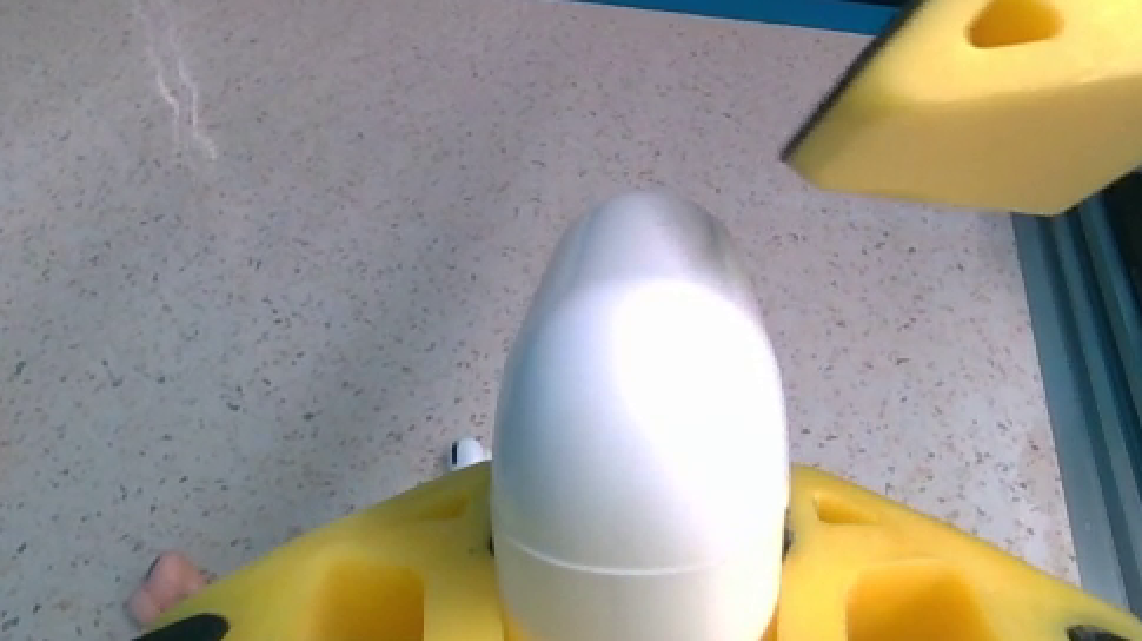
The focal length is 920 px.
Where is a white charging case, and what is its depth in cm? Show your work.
Location: (639, 425)
Opposite edges: (493, 472), (787, 472)
Size in the image = 787 - 493 = 294 px
Real size ~ 2.0 cm
Depth = focal length * real size / size in the image = 920 * 2.0 / 294 = 6.3 cm
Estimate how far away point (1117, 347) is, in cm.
40.6
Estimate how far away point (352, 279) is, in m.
0.424
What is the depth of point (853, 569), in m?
0.068
